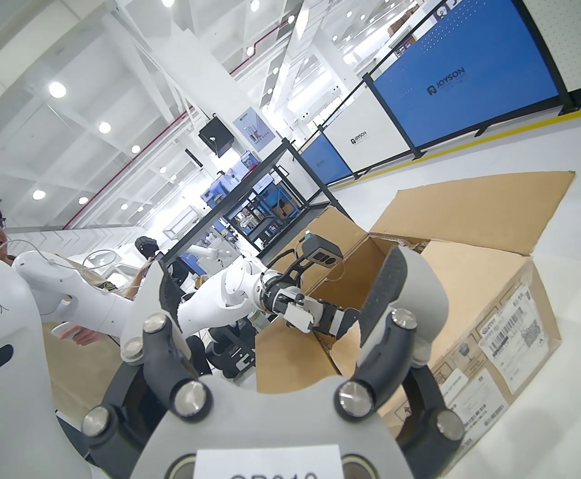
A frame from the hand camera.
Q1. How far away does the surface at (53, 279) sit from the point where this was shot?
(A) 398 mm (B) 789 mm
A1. (A)

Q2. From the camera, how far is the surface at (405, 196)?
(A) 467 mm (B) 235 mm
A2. (A)

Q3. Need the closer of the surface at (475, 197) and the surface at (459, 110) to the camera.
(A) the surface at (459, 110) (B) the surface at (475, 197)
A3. (B)

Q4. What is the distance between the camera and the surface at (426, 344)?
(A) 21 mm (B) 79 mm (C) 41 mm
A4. (B)

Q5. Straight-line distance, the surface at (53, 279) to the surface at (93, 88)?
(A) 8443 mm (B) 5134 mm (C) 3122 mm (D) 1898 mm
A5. (B)

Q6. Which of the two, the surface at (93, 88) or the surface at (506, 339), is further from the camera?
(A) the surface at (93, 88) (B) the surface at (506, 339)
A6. (A)

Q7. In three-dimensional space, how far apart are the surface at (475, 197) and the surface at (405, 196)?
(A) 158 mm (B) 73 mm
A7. (A)

